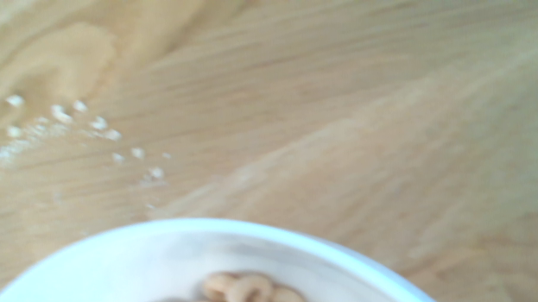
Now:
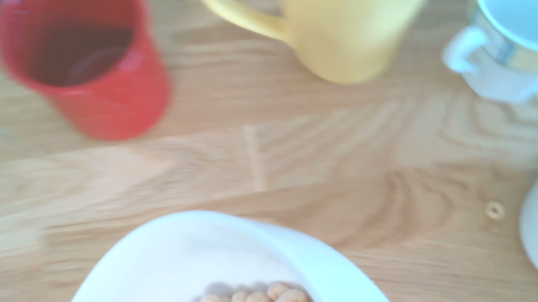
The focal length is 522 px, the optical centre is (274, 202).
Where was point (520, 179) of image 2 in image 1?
out of view
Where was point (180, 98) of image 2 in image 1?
out of view
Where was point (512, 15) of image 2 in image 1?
out of view
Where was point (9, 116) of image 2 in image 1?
out of view
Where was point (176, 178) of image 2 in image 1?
out of view
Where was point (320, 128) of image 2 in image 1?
out of view
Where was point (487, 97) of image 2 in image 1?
out of view
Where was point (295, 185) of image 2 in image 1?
out of view
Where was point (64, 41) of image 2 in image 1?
out of view
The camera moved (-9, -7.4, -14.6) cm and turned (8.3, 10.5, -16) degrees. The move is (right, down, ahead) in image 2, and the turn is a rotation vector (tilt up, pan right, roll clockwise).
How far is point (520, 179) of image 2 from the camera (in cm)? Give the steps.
Match in image 1: out of view, so can't triangulate
Depth by eye ≈ 34.9 cm
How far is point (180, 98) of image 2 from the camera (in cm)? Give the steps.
Match in image 1: out of view, so can't triangulate
Depth by eye ≈ 37.3 cm
